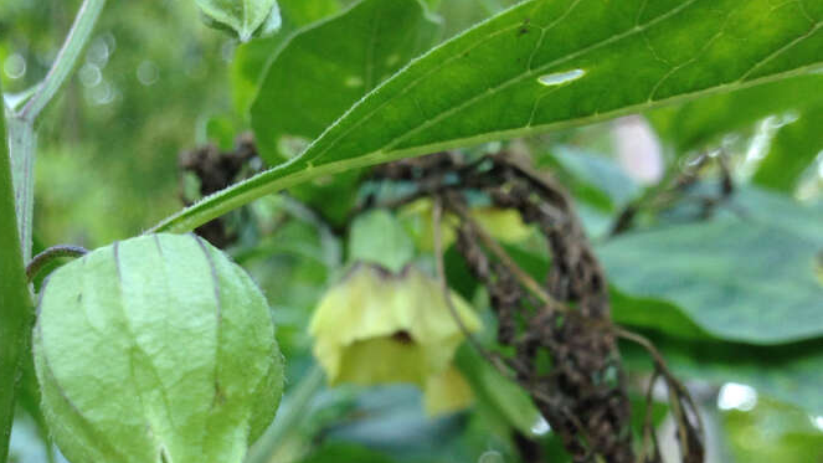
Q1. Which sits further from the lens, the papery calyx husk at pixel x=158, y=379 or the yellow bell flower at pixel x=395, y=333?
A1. The yellow bell flower

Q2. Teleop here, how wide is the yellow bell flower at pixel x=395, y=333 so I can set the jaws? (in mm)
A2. 20 mm

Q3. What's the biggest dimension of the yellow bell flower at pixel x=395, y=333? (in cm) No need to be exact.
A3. 3 cm

